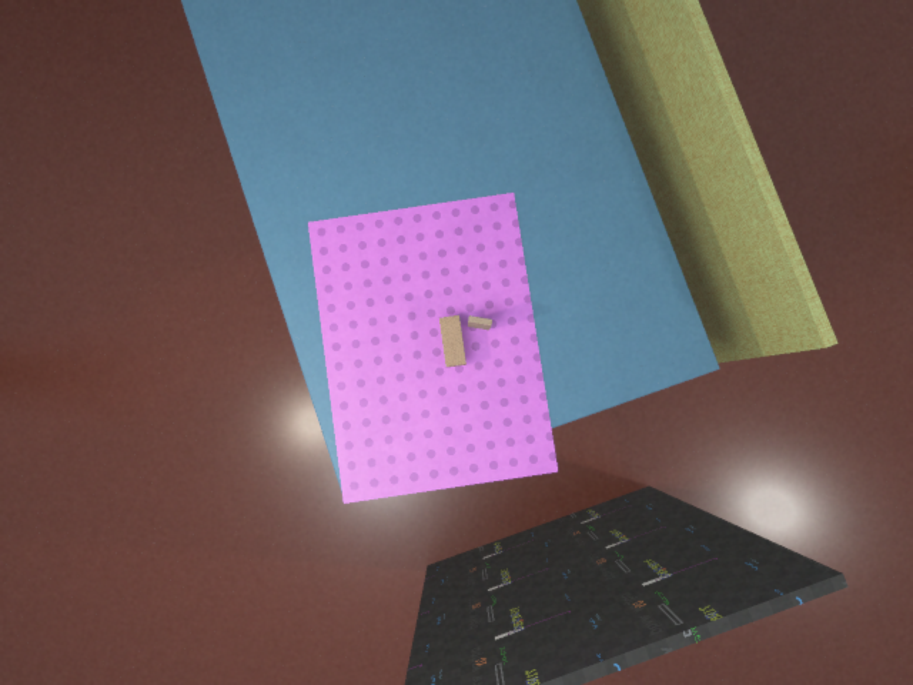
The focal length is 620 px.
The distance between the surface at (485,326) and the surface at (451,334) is 59 millimeters.
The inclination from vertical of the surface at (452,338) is 90°.
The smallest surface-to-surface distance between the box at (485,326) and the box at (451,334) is 11 millimeters.
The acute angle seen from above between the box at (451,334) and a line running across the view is 82°.
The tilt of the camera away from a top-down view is 5°.
